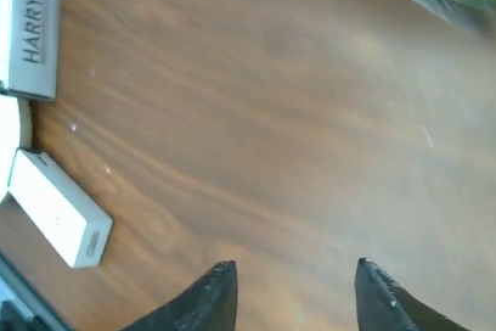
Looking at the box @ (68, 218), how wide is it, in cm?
~6.5 centimetres
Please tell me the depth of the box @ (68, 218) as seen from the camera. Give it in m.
~0.498 metres
